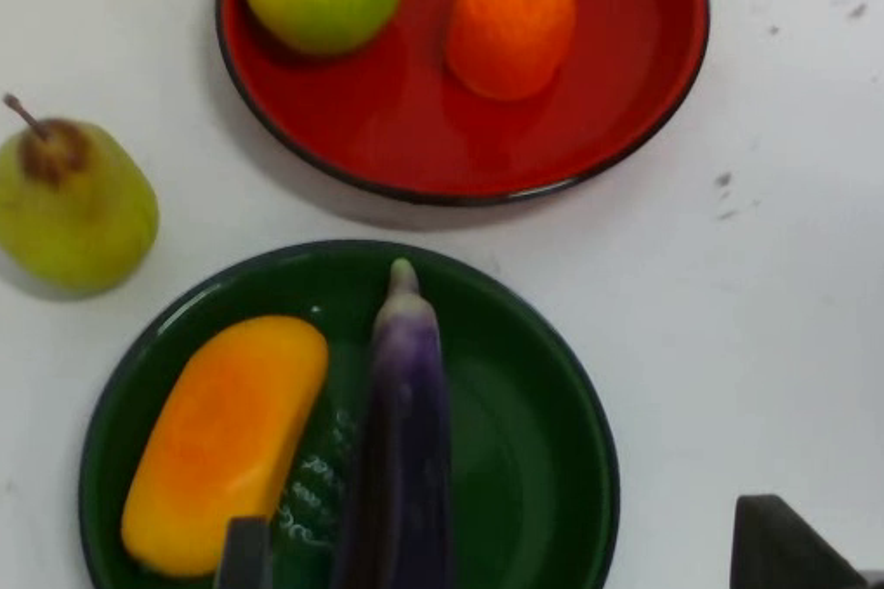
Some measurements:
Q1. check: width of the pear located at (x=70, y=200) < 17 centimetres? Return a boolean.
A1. True

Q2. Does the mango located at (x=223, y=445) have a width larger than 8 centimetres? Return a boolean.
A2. False

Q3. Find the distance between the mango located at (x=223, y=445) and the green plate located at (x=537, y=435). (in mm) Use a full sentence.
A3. As the crow flies, the mango located at (x=223, y=445) to the green plate located at (x=537, y=435) is 139 millimetres.

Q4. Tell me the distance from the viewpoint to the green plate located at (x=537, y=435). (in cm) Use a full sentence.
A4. The green plate located at (x=537, y=435) is at a depth of 45.9 centimetres.

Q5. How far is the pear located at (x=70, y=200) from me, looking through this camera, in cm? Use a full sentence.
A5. The camera is separated from the pear located at (x=70, y=200) by 44.3 centimetres.

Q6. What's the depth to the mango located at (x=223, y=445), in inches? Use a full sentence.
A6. The mango located at (x=223, y=445) lies at roughly 16.5 inches from the camera.

